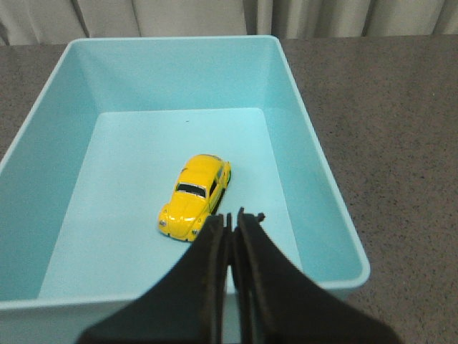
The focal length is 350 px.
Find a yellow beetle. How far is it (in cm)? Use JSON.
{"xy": [204, 178], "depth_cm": 33.1}
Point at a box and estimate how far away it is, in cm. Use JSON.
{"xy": [126, 107], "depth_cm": 46.5}
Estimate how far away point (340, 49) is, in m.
0.614
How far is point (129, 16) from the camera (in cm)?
57.5
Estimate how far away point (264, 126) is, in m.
0.452
